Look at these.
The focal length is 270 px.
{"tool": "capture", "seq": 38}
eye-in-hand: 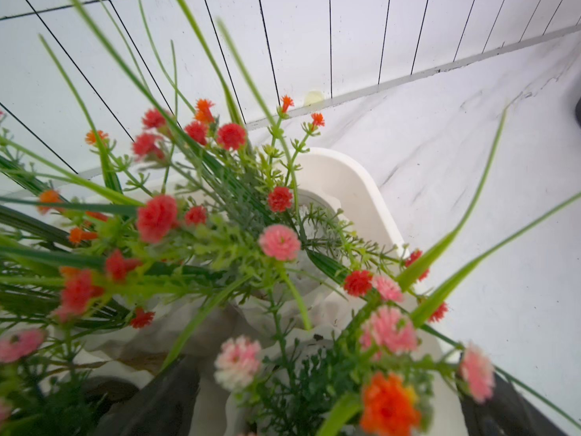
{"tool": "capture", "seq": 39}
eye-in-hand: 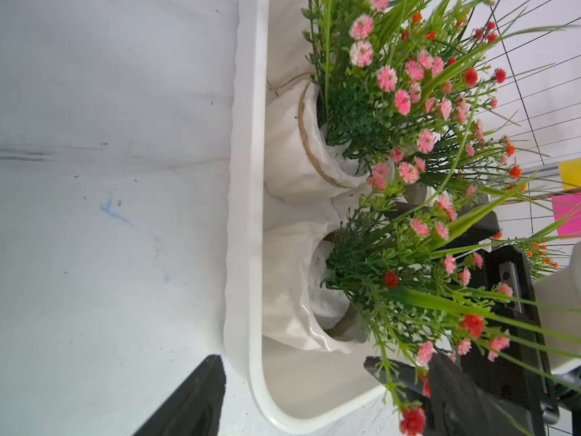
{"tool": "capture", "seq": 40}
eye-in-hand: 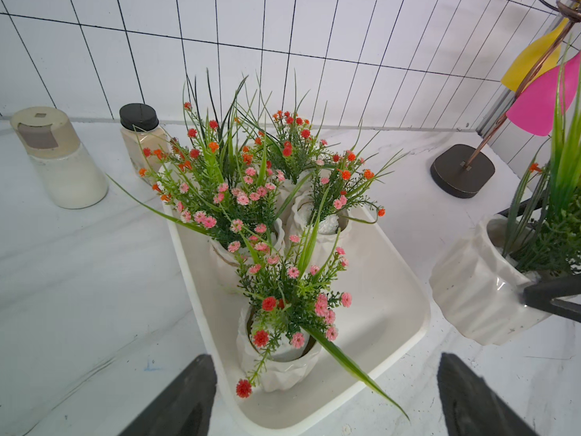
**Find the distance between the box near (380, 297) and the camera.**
0.379m

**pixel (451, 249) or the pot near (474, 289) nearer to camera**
the pot near (474, 289)

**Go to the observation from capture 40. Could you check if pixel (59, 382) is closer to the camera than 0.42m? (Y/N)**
Y

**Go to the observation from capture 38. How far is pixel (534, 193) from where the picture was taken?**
0.235m

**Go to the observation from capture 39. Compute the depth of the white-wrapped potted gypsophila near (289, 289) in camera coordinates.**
0.164m

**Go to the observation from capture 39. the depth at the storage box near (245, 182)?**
0.159m

